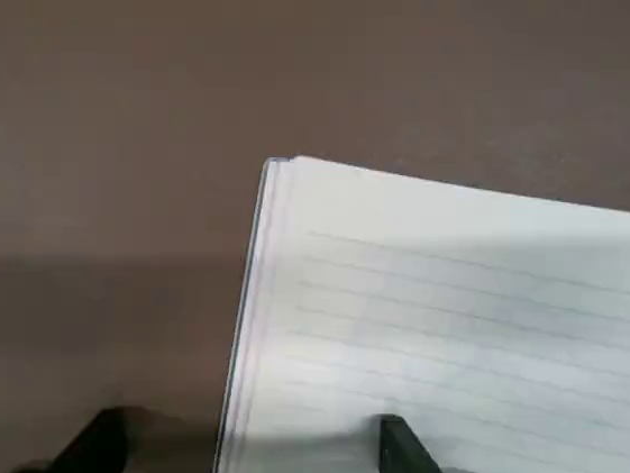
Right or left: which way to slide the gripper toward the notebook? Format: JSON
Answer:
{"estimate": "right"}
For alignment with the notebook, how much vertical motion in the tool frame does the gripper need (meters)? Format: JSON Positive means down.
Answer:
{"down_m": -0.042}
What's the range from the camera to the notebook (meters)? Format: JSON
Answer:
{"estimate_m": 0.135}
